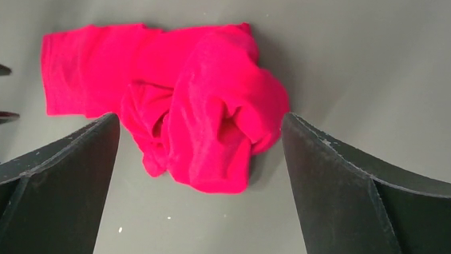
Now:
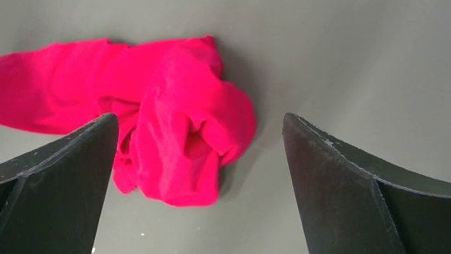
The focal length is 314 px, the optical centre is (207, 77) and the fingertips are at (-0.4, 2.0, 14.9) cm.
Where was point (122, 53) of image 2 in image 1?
[157, 38]
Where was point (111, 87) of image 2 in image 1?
[145, 71]
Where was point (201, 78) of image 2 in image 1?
[237, 64]
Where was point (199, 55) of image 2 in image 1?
[235, 42]
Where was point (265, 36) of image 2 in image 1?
[303, 24]
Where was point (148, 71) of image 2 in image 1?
[182, 57]
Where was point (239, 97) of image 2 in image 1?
[275, 85]
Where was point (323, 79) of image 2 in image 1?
[361, 71]
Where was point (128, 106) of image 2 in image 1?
[161, 90]
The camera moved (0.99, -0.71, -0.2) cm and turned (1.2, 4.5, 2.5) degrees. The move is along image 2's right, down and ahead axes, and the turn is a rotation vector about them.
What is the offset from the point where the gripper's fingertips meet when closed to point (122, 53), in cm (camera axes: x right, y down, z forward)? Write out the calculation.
Match in image 1: (157, 38)
Lens distortion: small
Without the rotation = (157, 38) rotated by (-1.2, -4.5, -2.5) degrees = (130, 47)
Disparity in x = 130 - 122 = 8 px, too small to triangulate
Depth by eye ≈ 36.5 cm
Right of the camera = (x - centre x) · depth / focal length = (122 - 207) · 36.5 / 314 = -9.9 cm
Down from the camera = (y - centre y) · depth / focal length = (53 - 77) · 36.5 / 314 = -2.8 cm
From the fingertips = (right, down, depth) - fingertips = (-9.9, -2.8, 36.5) - (-0.4, 2.0, 14.9) = (-9.5, -4.8, 21.6) cm
Would closing now pinch that exact spot? no
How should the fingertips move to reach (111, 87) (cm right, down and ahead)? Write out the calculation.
Match in image 1: (145, 71)
Lens distortion: small
Without the rotation = (145, 71) rotated by (-1.2, -4.5, -2.5) degrees = (119, 81)
Disparity in x = 119 - 111 = 8 px, too small to triangulate
Depth by eye ≈ 35.8 cm
Right of the camera = (x - centre x) · depth / focal length = (111 - 207) · 35.8 / 314 = -10.9 cm
Down from the camera = (y - centre y) · depth / focal length = (87 - 77) · 35.8 / 314 = 1.1 cm
From the fingertips = (right, down, depth) - fingertips = (-10.9, 1.1, 35.8) - (-0.4, 2.0, 14.9) = (-10.5, -0.9, 20.9) cm
Would closing now pinch that exact spot? no
